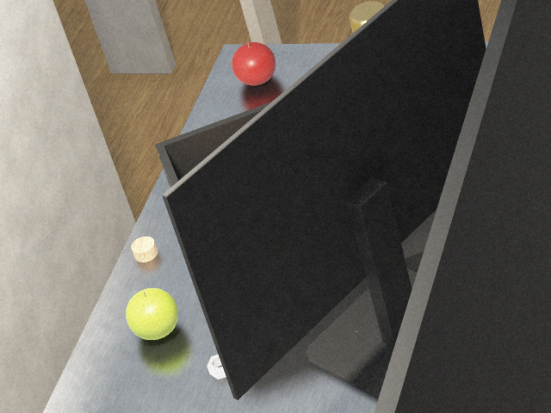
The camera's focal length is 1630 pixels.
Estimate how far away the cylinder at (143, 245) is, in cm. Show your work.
True span ≈ 4.1 cm
Opposite edges: (140, 237), (148, 260)
Span in pixels = √((148 - 140)² + (260 - 237)²) = 24 px
Distance from the camera = focal length × true span / span in pixels = 1630 × 4.1 / 24 = 278.5 cm
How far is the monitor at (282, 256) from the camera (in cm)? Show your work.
True span ≈ 49.2 cm
Opposite edges: (239, 398), (350, 35)
Span in pixels = √((350 - 239)² + (398 - 35)²) = 380 px
Distance from the camera = focal length × true span / span in pixels = 1630 × 49.2 / 380 = 211.0 cm
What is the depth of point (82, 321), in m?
3.198
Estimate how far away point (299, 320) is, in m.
2.162
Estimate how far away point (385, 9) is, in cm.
208.2
